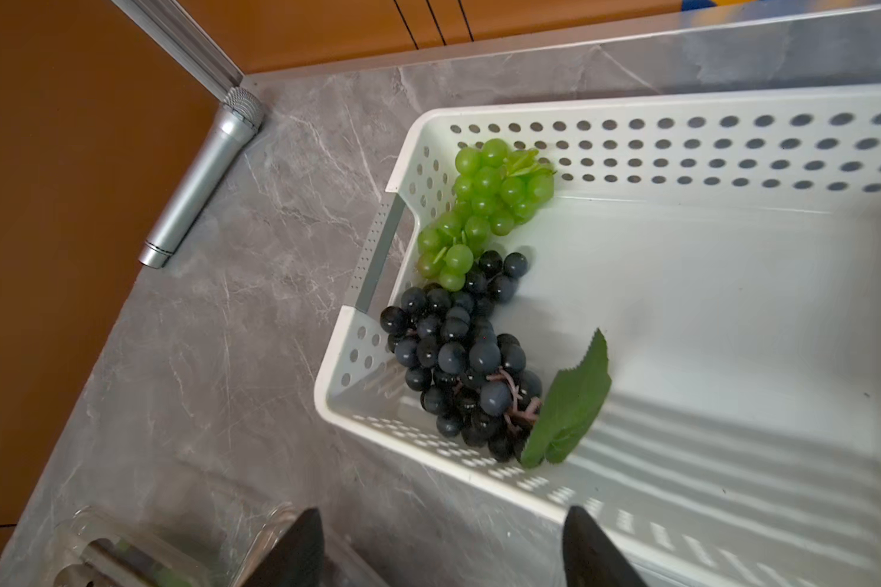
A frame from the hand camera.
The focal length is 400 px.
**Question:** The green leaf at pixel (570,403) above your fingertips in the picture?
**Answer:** yes

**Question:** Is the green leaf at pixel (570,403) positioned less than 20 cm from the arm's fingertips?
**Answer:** yes

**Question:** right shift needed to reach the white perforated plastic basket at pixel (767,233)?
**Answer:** yes

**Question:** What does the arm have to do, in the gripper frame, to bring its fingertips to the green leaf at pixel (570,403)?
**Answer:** right by 6.5 cm / down by 4.7 cm / forward by 9.9 cm

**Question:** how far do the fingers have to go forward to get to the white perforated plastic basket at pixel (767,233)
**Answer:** 18.0 cm

